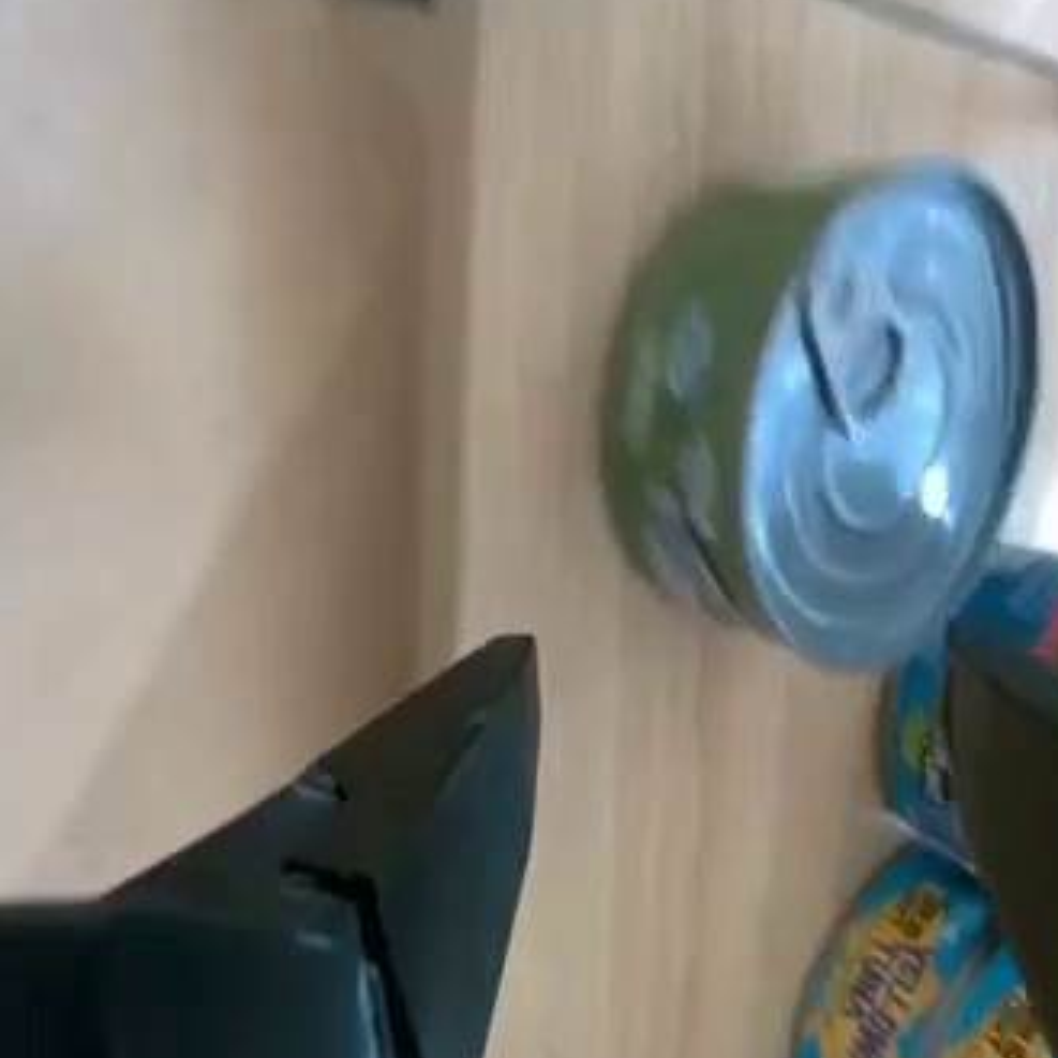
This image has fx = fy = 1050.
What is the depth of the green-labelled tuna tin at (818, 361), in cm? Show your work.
Physical size ≈ 7.8 cm
Edges: (818, 184), (818, 664)
Apparent size = 664 - 184 = 480 px
Distance from the camera = focal length · physical size / apparent size = 1050 · 7.8 / 480 = 17.1 cm
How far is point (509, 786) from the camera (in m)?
0.089
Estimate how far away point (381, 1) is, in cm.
17.7
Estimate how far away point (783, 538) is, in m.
0.165
